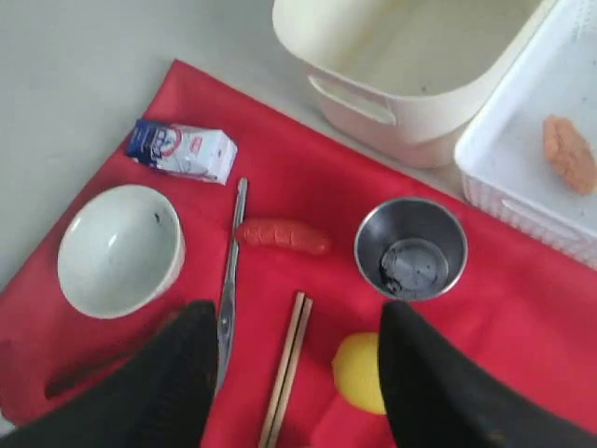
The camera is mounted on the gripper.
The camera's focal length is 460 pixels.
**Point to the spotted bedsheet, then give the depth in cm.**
I'd need a view that shows the spotted bedsheet, and this one doesn't.

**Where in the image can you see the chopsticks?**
(285, 369)

